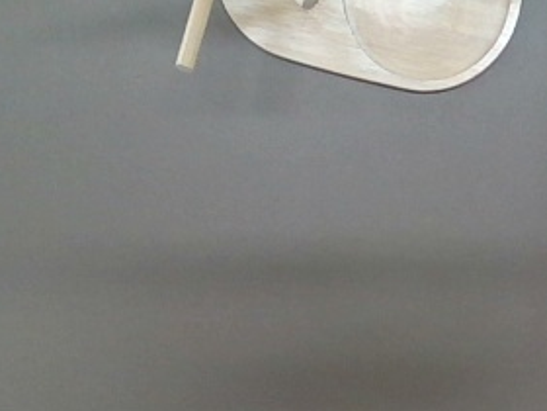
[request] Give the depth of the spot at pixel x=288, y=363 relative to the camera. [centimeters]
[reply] 60.5cm.
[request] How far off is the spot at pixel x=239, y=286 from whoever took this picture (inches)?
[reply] 23.7in.
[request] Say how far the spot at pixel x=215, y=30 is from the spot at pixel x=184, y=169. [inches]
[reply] 4.1in.
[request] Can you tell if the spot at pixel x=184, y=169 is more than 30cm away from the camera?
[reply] Yes.
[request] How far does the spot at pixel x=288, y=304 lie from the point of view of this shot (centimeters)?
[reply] 59.8cm.
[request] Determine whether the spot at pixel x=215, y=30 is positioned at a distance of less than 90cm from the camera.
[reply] Yes.
